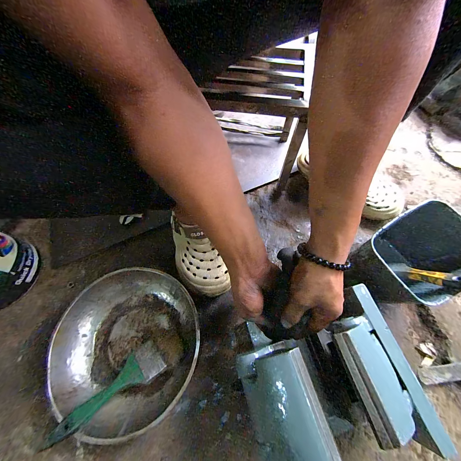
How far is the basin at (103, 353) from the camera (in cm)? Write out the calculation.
Edges: (123, 268), (123, 442)
Actual span ≈ 31.2 cm
Span in pixels = 442 − 268 = 174 px
Focal length ≈ 200 px
Depth = focal length × actual span / span in pixels = 200 × 31.2 / 174 = 35.9 cm
